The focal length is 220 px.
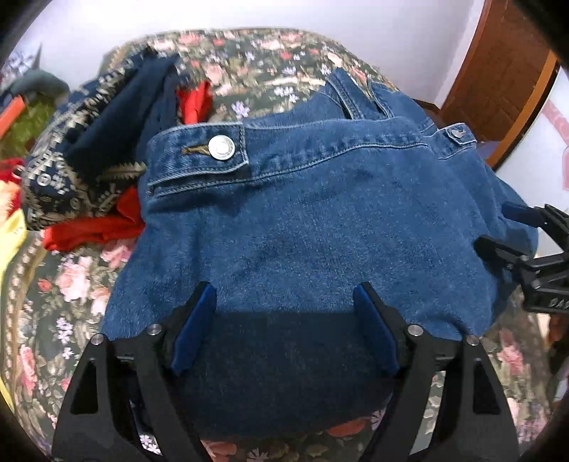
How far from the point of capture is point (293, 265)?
0.119 meters

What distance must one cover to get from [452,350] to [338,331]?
0.061m

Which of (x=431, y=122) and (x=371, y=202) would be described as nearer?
(x=371, y=202)

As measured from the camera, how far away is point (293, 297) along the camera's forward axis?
0.112 meters

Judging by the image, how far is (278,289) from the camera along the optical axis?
11.4cm

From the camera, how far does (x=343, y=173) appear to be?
143mm

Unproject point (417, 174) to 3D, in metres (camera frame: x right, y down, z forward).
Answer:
(0.105, -0.044, 0.146)

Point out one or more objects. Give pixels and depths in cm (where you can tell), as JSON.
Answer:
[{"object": "blue denim jacket", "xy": [320, 227], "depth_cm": 12.9}, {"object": "floral bedspread", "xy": [64, 284]}]

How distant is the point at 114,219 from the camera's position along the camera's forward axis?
167mm

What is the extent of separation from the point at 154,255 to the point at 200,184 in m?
0.053

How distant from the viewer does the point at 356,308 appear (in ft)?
0.348

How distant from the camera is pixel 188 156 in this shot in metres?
0.119

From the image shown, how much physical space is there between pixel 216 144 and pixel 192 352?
0.375 ft

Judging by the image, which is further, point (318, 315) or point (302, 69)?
point (302, 69)

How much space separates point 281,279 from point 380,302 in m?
0.053

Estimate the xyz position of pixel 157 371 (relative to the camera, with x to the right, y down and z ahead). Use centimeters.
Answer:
(-4.0, 4.4, 4.8)

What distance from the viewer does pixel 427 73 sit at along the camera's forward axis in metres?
1.196

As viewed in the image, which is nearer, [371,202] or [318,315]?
[318,315]
